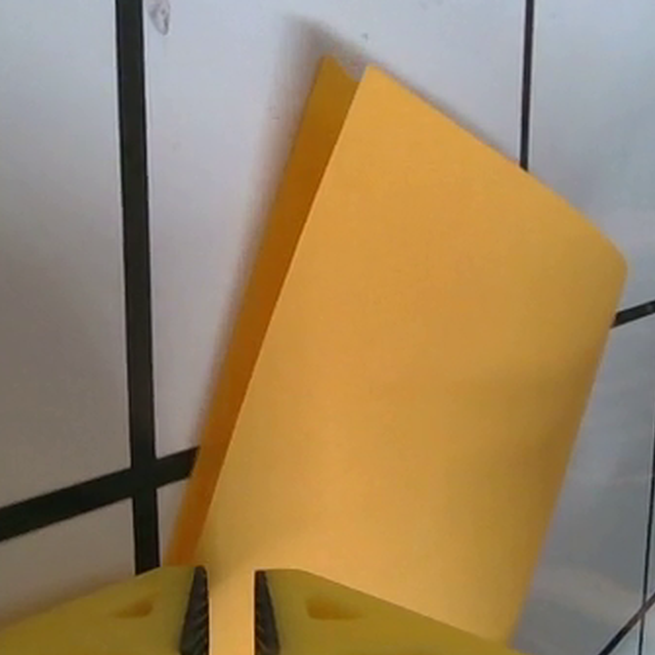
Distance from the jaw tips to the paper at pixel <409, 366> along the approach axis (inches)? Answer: 1.6
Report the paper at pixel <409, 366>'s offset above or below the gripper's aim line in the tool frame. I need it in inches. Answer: 0.4 up
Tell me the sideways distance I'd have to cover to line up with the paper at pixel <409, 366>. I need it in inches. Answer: 1.1 to the right
